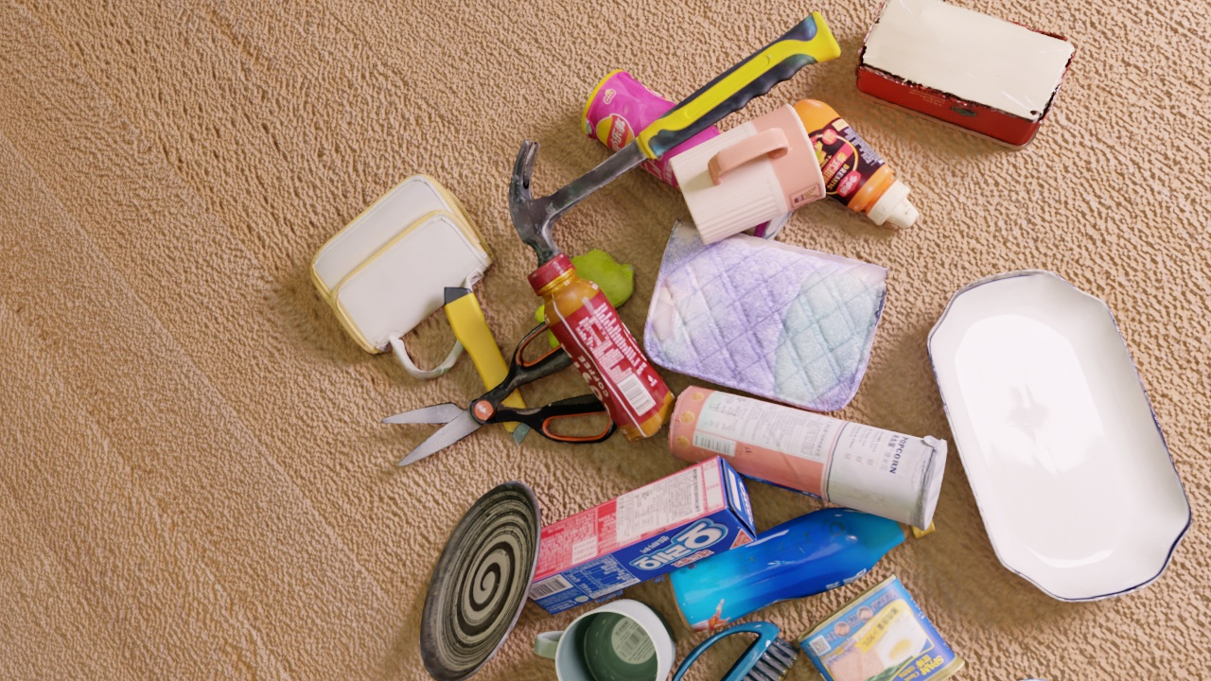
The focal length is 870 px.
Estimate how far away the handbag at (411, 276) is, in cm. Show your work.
Endpoints: (341, 229), (451, 367)
Real size ≈ 17.5 cm
Size in pixels = √((451 - 341)² + (367 - 229)²) = 176 px
Depth = focal length × real size / size in pixels = 870 × 17.5 / 176 = 86.5 cm
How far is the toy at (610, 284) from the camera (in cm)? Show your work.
Endpoints: (537, 321), (627, 264)
Real size ≈ 10.3 cm
Size in pixels = √((627 - 537)² + (321 - 264)²) = 107 px
Depth = focal length × real size / size in pixels = 870 × 10.3 / 107 = 83.7 cm
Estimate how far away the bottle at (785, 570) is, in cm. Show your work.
Endpoints: (675, 599), (898, 525)
Real size ≈ 19.6 cm
Size in pixels = √((898 - 675)² + (599 - 525)²) = 235 px
Depth = focal length × real size / size in pixels = 870 × 19.6 / 235 = 72.6 cm
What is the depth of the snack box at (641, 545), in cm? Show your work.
Endpoints: (529, 588), (751, 505)
Real size ≈ 19.9 cm
Size in pixels = √((751 - 529)² + (588 - 505)²) = 237 px
Depth = focal length × real size / size in pixels = 870 × 19.9 / 237 = 73.1 cm
